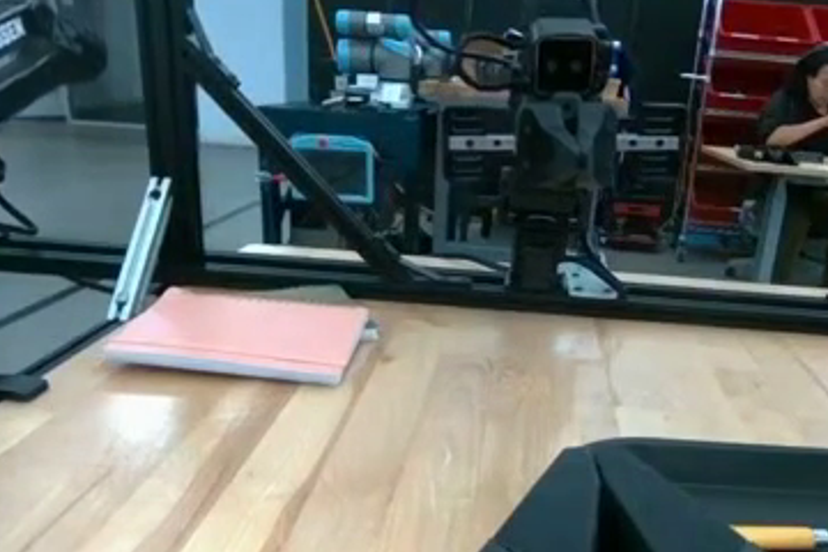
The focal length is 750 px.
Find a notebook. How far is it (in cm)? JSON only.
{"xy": [208, 332], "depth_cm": 58.6}
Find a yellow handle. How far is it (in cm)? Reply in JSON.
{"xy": [796, 541], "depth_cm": 38.9}
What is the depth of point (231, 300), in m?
0.66
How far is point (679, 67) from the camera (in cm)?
376.2
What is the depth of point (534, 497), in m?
0.09
